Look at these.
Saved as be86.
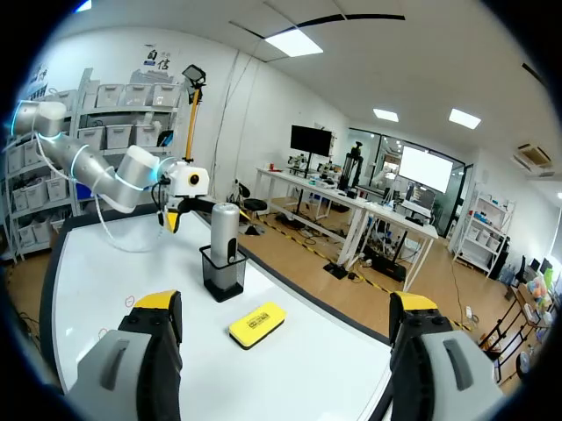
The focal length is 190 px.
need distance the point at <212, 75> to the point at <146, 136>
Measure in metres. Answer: 1.33 metres
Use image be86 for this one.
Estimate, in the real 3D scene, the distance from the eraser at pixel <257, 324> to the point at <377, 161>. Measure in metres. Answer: 5.64 metres
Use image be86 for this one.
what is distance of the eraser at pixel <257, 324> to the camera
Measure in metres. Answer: 0.28 metres
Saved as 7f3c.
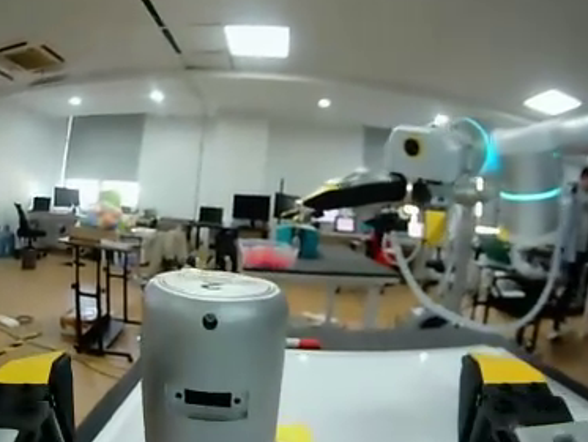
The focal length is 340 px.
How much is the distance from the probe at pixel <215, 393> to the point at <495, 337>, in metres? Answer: 0.71 metres
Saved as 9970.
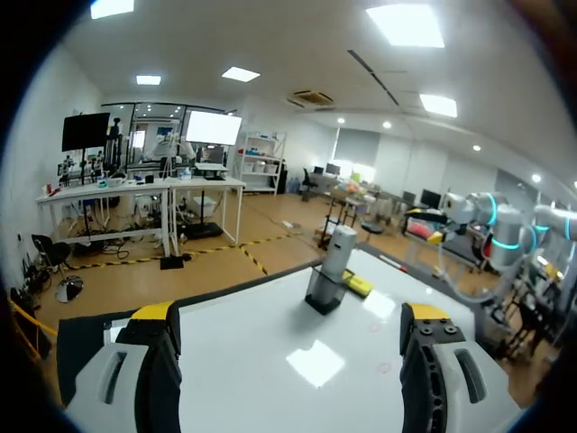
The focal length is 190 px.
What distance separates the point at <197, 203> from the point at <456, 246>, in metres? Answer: 3.31 metres
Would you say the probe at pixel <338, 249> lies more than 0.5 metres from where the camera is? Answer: Nope
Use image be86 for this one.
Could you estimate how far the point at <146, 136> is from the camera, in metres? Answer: 1.31 metres
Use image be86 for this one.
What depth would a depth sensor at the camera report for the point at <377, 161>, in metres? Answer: 4.87 metres
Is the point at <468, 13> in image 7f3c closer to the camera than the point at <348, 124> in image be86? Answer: Yep
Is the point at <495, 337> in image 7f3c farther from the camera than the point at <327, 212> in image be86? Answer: Nope
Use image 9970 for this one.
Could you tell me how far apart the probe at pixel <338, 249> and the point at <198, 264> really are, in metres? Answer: 1.68 metres
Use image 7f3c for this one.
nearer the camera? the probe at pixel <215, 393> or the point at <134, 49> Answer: The probe at pixel <215, 393>
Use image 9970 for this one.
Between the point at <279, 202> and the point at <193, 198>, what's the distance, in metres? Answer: 2.12 metres
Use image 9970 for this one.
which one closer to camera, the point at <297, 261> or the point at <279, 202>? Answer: The point at <297, 261>
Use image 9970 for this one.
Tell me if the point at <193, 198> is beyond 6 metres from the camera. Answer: Nope
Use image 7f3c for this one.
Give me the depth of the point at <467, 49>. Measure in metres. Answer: 2.59 metres
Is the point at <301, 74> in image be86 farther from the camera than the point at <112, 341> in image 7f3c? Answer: Yep
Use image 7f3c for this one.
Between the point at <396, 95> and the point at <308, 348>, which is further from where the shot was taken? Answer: The point at <396, 95>
